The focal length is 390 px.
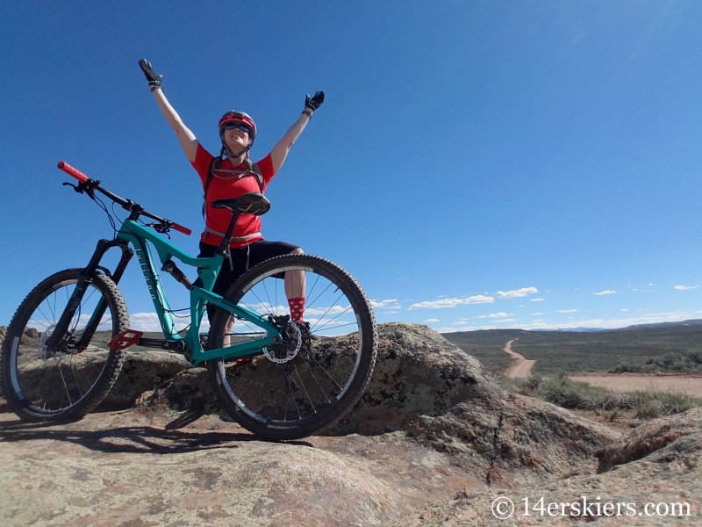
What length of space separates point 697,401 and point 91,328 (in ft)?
36.3

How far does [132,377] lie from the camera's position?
3.84 m

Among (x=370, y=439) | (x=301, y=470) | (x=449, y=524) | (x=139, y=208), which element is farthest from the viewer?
(x=139, y=208)

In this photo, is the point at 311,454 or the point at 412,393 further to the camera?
the point at 412,393

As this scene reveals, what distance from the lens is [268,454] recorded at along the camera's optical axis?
1869 millimetres

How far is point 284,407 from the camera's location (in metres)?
3.09

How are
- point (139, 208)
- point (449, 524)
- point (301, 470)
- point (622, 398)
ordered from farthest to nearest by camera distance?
point (622, 398)
point (139, 208)
point (301, 470)
point (449, 524)

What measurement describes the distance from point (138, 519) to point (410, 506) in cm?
115

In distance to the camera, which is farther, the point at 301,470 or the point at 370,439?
the point at 370,439

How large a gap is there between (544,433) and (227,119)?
3.59 m

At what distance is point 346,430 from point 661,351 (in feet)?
137

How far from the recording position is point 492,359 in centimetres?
3938

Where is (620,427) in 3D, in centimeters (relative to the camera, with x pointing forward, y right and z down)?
(457, 315, 191)

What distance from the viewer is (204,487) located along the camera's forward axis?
63.4 inches

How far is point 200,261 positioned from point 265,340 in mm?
825

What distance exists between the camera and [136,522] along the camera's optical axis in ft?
4.55

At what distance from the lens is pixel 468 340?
74875 millimetres

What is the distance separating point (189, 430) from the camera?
113 inches

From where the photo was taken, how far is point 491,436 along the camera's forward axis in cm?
261

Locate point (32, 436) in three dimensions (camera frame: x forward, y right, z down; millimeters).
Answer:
(2576, -2100, 1135)

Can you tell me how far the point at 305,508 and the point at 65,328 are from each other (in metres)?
3.09

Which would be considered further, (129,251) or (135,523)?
(129,251)

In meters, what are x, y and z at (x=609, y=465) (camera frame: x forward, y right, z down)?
(2.04, 1.35, 1.05)
